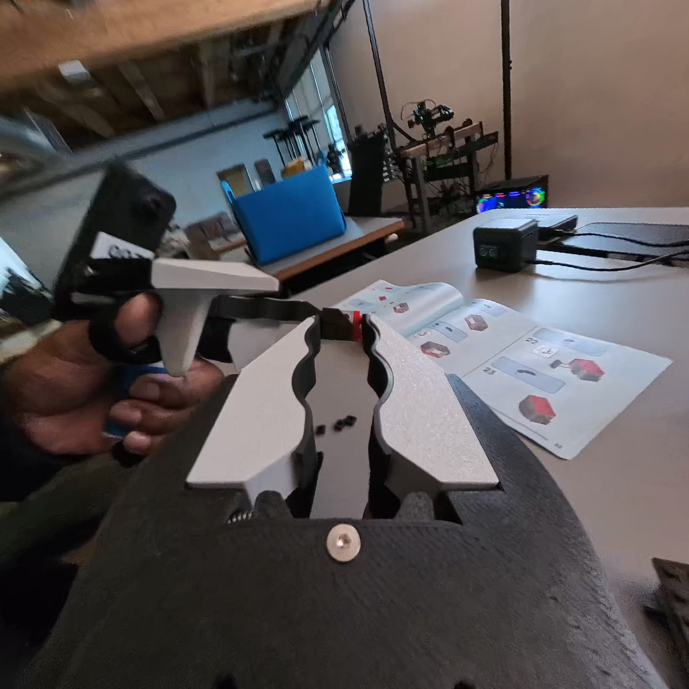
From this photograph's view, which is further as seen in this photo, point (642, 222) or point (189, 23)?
point (189, 23)

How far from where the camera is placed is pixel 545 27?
207.9 cm

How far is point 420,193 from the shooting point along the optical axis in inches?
100.79

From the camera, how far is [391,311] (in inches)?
14.45

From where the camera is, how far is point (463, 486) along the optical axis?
6.4cm

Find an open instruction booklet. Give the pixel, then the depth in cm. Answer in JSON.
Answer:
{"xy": [522, 354], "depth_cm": 26.8}

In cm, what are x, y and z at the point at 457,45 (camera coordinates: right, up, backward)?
(104.3, 275.3, -266.4)

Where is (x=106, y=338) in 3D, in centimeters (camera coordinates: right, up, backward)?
(-13.0, 0.3, -15.7)

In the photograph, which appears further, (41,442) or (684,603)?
(41,442)

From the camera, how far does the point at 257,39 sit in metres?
4.636

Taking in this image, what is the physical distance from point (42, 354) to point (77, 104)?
22.585ft

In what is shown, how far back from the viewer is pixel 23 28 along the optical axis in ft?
9.485

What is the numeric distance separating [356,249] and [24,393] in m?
1.087

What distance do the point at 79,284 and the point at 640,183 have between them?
121.65 inches

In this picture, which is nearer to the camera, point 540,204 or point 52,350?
point 52,350

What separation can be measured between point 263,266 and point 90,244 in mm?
1064

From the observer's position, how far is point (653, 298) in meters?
0.278

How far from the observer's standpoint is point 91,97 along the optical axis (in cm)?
438.2
